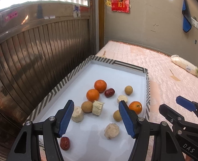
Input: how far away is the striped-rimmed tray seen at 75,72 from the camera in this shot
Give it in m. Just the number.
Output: 0.259
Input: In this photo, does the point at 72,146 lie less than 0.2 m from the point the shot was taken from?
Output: Yes.
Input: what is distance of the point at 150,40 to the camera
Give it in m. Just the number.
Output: 0.638
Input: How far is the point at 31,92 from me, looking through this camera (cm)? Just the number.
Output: 24.8
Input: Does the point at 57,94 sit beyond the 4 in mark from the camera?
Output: Yes.
